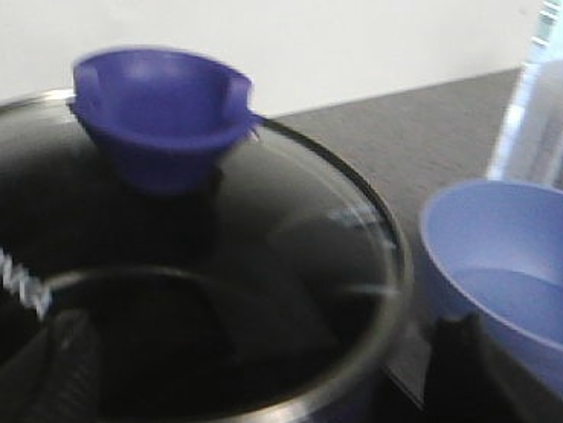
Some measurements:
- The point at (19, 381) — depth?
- around 0.089 m
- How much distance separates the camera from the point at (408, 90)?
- around 0.704 m
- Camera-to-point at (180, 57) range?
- around 0.243 m
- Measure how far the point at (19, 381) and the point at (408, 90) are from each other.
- around 0.646 m
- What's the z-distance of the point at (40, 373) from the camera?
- around 0.091 m
